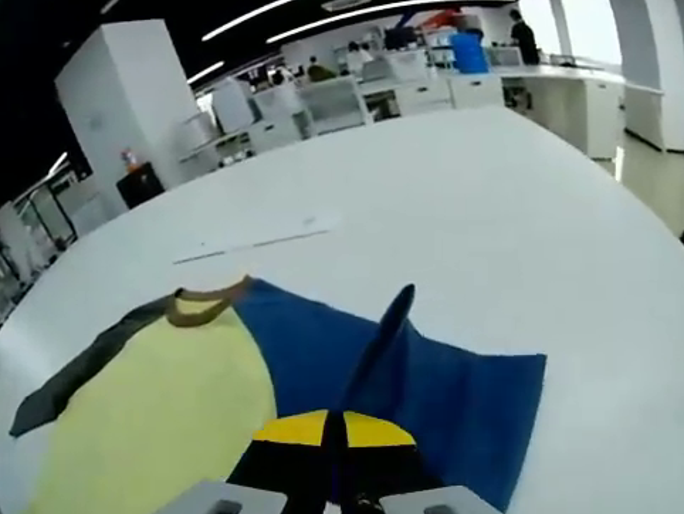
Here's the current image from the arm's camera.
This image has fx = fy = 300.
Operator: which of the point at (480, 237) and the point at (535, 423) does the camera see from farther away
Return JSON.
Robot: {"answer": "point at (480, 237)"}
Operator: In this picture, how far from the camera is the point at (153, 73)? (Unit: metres) Return JSON.
Robot: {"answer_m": 2.202}
Operator: Next: the point at (285, 41) or the blue sleeve at (422, 384), which is closer to the camera? Return JSON.
Robot: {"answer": "blue sleeve at (422, 384)"}
Operator: How far away from the viewer does the point at (324, 287) sit? (Unit: metres) Return JSON.
Robot: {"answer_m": 0.302}
Operator: How much distance separates the camera from the point at (562, 183)? (Unit: metres) Return JSON.
Robot: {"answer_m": 0.334}
Operator: At what distance from the camera does the point at (240, 428) appear? (Unit: metres) Return JSON.
Robot: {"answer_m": 0.185}
Operator: How far from the point at (153, 73) is the blue sleeve at (422, 384)? (Unit: metres) Return JSON.
Robot: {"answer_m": 3.436}
